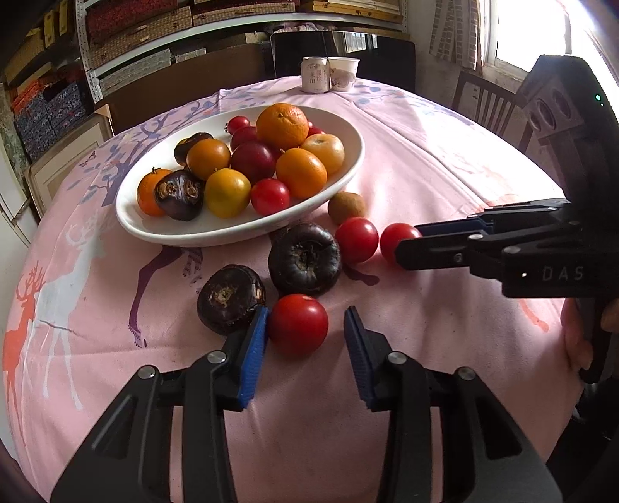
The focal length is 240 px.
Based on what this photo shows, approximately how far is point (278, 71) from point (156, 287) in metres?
1.20

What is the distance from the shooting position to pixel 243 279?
0.13 meters

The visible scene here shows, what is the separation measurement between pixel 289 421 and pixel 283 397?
0.044ft

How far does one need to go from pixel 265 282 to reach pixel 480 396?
0.437 feet

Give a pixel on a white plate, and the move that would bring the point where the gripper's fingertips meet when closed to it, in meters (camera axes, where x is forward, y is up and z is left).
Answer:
[240,231], offset (0.005, 0.048, 0.038)

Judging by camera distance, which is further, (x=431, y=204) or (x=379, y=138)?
(x=379, y=138)

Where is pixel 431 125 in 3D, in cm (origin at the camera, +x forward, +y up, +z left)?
(31.3, 21.4, -20.7)

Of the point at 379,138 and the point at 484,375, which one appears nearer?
the point at 484,375

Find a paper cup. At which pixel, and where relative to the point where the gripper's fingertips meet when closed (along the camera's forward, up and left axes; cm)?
[344,73], offset (28.7, 44.2, -8.6)

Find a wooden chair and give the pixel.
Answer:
(487,104)

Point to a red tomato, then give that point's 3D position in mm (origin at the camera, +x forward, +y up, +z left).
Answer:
(298, 324), at (107, -32, 4)

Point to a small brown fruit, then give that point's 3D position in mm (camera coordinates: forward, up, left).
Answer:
(346, 207), at (169, 34, -29)

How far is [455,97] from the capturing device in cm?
64.4

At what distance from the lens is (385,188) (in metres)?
0.21

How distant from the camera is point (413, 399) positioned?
5.5 cm

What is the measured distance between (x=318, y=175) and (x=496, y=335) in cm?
16.9

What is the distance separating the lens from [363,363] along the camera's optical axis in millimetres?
79

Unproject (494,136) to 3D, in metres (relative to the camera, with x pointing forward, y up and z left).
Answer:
(0.297, 0.221, -0.352)

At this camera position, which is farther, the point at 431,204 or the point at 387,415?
the point at 431,204

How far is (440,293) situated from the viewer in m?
0.14

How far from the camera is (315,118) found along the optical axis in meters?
0.26

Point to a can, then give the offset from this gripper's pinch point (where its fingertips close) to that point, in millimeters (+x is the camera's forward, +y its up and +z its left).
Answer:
(315, 76), offset (285, 427, -22)

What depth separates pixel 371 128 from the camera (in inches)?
11.91
